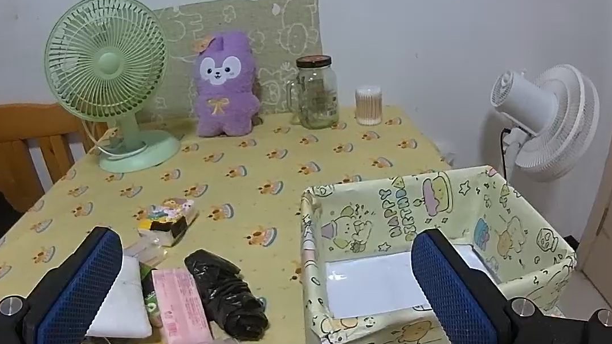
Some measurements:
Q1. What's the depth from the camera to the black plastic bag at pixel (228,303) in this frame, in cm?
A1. 27.2 centimeters

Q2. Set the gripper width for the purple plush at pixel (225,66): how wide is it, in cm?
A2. 11.9 centimeters

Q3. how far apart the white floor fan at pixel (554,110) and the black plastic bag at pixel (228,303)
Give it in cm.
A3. 76.8 centimeters

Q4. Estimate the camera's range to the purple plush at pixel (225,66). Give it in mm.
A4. 709 millimeters

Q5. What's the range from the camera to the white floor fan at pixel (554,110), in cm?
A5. 58.6 centimeters

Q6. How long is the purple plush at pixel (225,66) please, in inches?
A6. 8.8 inches

